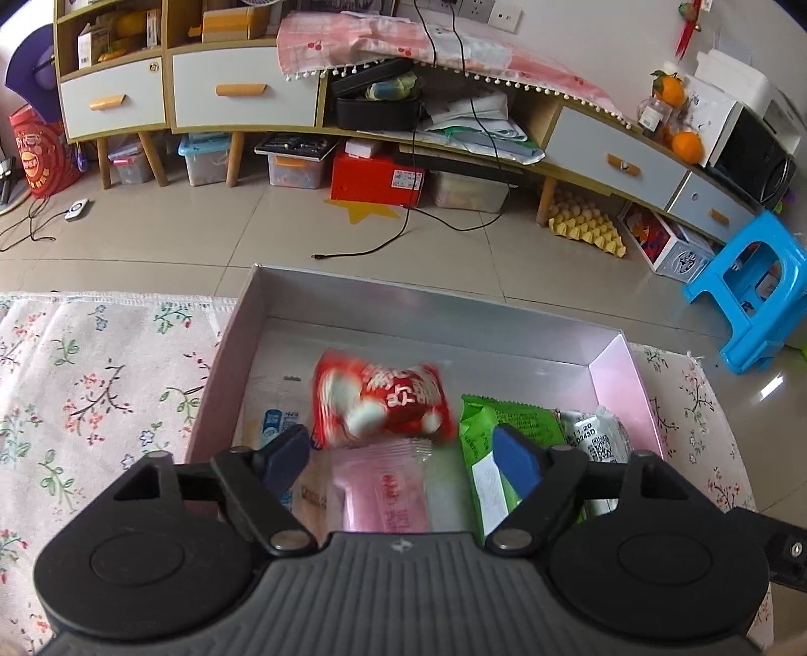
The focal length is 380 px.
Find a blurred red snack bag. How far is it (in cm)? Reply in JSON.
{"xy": [381, 403], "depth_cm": 17.4}
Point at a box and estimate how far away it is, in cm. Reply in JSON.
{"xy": [429, 315], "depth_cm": 22.7}
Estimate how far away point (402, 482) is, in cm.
16.0
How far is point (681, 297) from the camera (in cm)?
98.5
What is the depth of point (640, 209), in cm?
109.2
